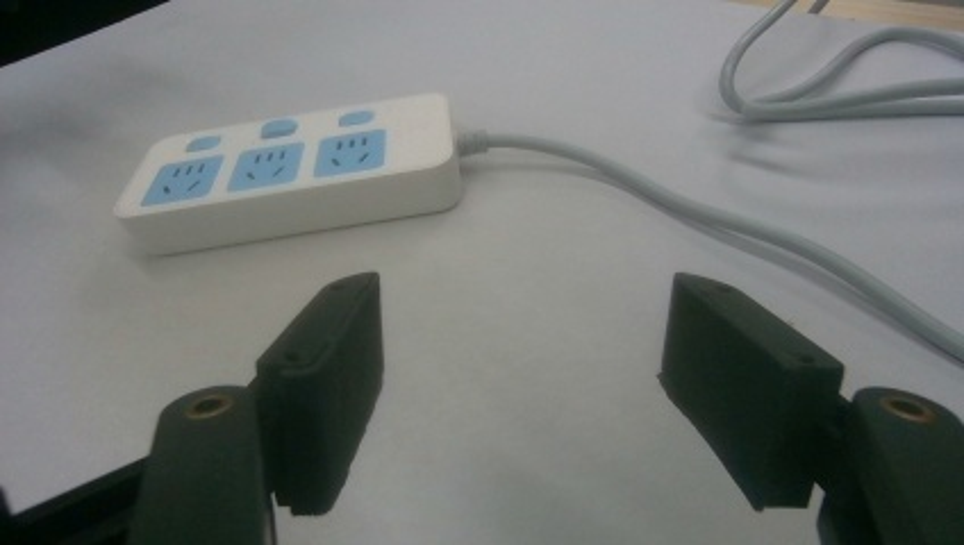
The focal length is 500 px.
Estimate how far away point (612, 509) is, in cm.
15.3
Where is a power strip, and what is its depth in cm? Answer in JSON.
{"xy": [317, 171], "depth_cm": 23.5}
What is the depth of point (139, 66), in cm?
41.6
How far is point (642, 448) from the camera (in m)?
0.16
